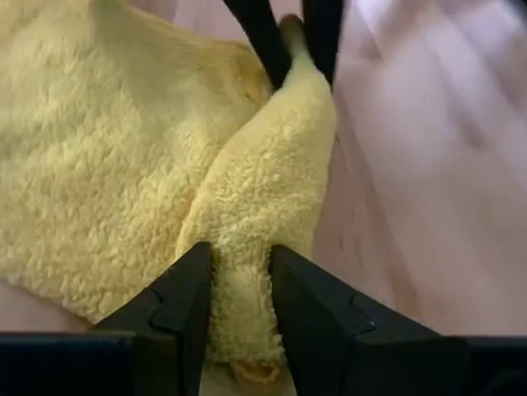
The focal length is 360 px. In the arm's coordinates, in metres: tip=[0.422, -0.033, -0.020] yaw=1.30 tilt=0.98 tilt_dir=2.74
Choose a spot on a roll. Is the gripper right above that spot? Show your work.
Roll: at (260, 209)
Where the gripper would land: (246, 263)
Offset right in the picture ≈ 0.002 m
Offset up in the picture ≈ 0.014 m
Picture right, in the arm's axes = (cos(yaw), sin(yaw)) = (cos(1.30), sin(1.30)) = (0.267, 0.964)
Picture up, in the arm's axes = (-sin(yaw), cos(yaw)) = (-0.964, 0.267)
Move = offset right × picture right + offset up × picture up = 0.002 × (0.267, 0.964) + 0.014 × (-0.964, 0.267) = (-0.013, 0.006) m
Target = tip + move = (0.422, -0.033) + (-0.013, 0.006) = (0.409, -0.027) m
Length of the move = √((-0.013)² + 0.006²) = 0.014 m
Lined up (within 0.02 m)? 0.014 < 0.02, so yes
